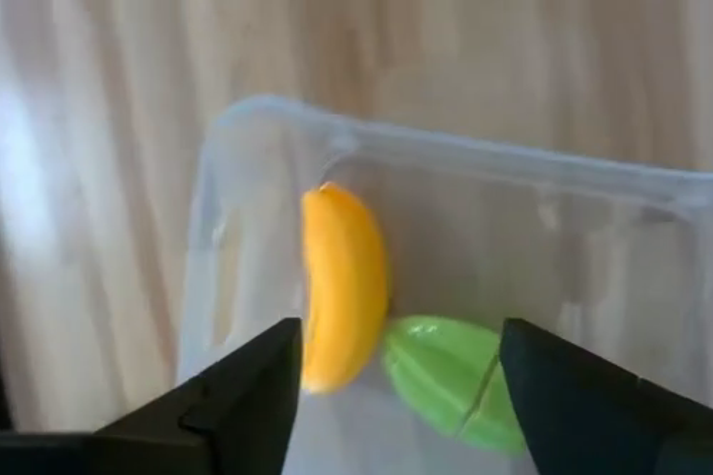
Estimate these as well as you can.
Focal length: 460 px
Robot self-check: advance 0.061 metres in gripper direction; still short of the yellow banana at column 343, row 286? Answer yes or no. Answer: Yes
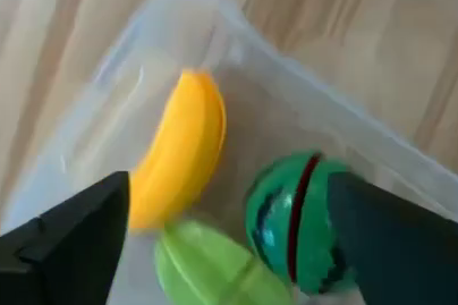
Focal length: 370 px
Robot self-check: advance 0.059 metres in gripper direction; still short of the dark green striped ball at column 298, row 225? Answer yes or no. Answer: No
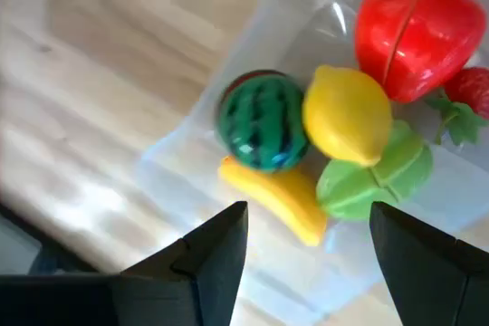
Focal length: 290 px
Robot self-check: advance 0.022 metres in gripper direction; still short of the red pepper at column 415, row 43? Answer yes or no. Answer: Yes
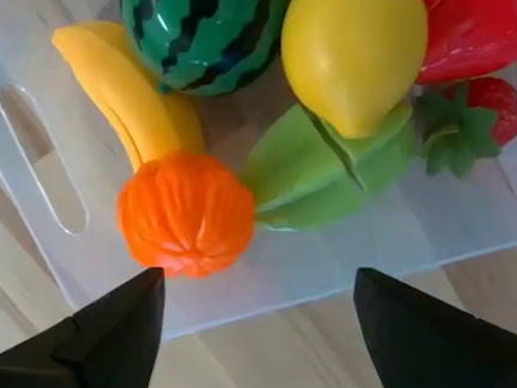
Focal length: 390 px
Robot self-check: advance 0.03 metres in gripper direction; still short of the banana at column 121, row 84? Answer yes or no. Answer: Yes
